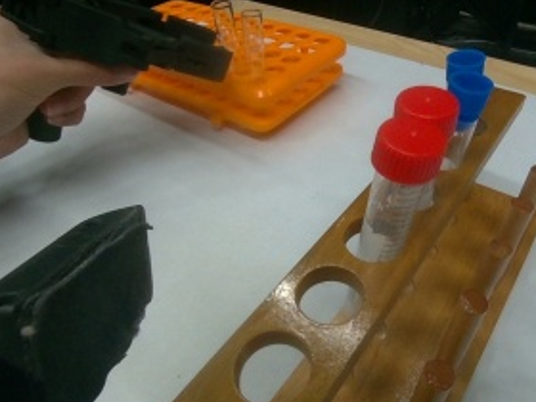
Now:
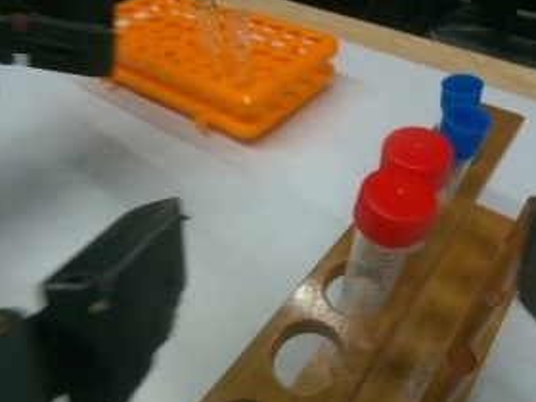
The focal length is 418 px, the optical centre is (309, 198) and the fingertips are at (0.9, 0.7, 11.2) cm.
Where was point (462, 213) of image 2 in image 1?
[468, 177]
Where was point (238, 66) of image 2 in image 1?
[251, 65]
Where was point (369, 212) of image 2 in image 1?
[386, 151]
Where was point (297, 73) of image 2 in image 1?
[307, 71]
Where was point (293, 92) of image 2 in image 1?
[303, 90]
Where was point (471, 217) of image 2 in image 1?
[478, 195]
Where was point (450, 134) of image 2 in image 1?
[456, 93]
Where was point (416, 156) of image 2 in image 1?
[426, 107]
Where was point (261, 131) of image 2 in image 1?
[274, 125]
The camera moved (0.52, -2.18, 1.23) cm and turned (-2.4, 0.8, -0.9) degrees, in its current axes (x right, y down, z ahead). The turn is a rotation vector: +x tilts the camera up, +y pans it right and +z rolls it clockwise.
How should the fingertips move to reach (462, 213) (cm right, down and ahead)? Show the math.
Same point in image 1: (468, 177)
Lens distortion: small
Corrected for the turn = (468, 177) rotated by (2.4, -0.8, 0.9) degrees = (462, 162)
Parallax in y = 162 - 213 = -51 px
Pixels from centre = 162 - 198 = -36 px
Depth = (focal length * move down - pixels from centre * move ahead) / parallax = (418 * (-2.18) - (-36) * 1.23) / (-51) = (-911.24 - (-44.28)) / (-51) = -866.96 / (-51) = 17.0 cm
Right of the camera = (x - centre x) * depth / focal length = (462 - 309) * 17.0 / 418 = 6.2 cm
Down from the camera = (y - centre y) * depth / focal length = (213 - 198) * 17.0 / 418 = 0.6 cm
From the fingertips = (right, down, depth) - fingertips = (6.2, 0.6, 17.0) - (0.9, 0.7, 11.2) = (5.3, -0.1, 5.8) cm
Between the fingers? no
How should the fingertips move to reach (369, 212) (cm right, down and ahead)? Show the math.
Same point in image 1: (386, 151)
Lens distortion: small
Corrected for the turn = (386, 151) rotated by (2.4, -0.8, 0.9) degrees = (381, 134)
Parallax in y = 134 - 212 = -78 px
Pixels from centre = 134 - 198 = -64 px
Depth = (focal length * move down - pixels from centre * move ahead) / parallax = (418 * (-2.18) - (-64) * 1.23) / (-78) = (-911.24 - (-78.72)) / (-78) = -832.52 / (-78) = 10.7 cm
Right of the camera = (x - centre x) * depth / focal length = (369 - 309) * 10.7 / 418 = 1.5 cm
Down from the camera = (y - centre y) * depth / focal length = (212 - 198) * 10.7 / 418 = 0.4 cm
From the fingertips = (right, down, depth) - fingertips = (1.5, 0.4, 10.7) - (0.9, 0.7, 11.2) = (0.6, -0.3, -0.5) cm
Between the fingers? yes
